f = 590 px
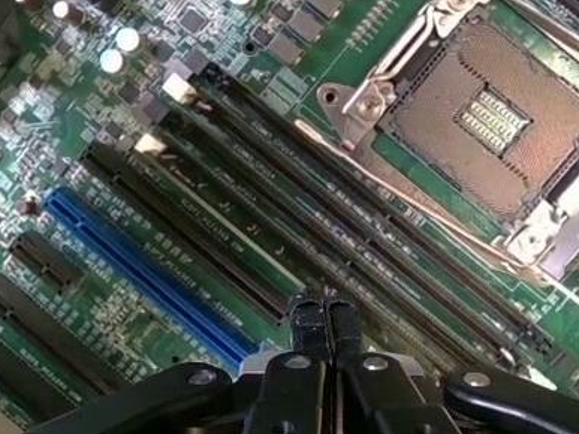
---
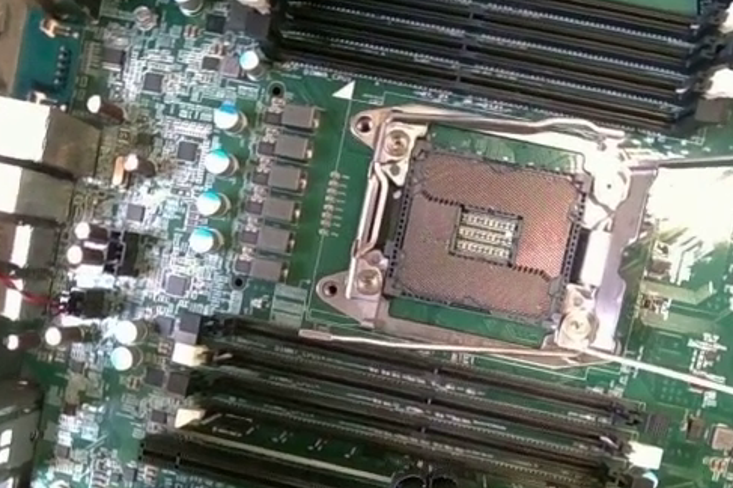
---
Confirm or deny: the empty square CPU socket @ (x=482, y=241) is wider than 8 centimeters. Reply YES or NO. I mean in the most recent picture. NO
